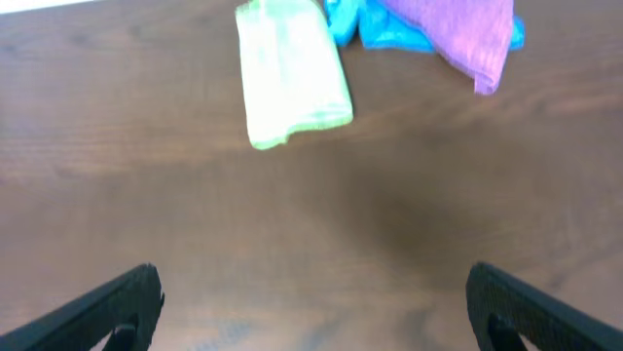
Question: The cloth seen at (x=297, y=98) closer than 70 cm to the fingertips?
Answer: yes

